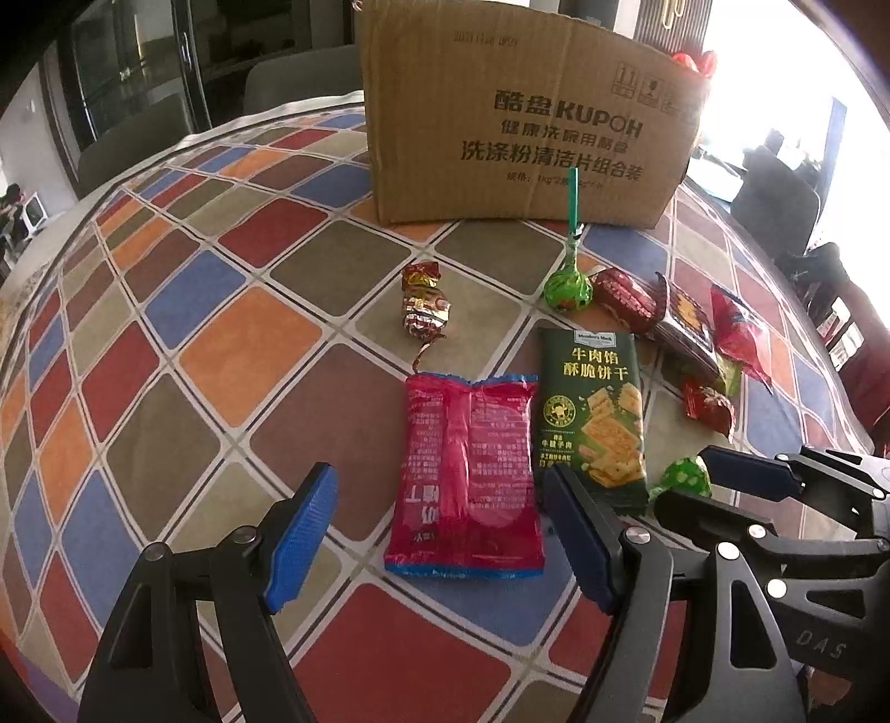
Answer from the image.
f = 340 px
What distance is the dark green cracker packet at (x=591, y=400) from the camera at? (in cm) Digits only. 13
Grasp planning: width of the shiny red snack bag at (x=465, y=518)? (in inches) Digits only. 2
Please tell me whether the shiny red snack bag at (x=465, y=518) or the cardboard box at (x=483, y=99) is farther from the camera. cardboard box
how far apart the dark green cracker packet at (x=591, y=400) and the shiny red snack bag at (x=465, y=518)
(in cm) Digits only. 7
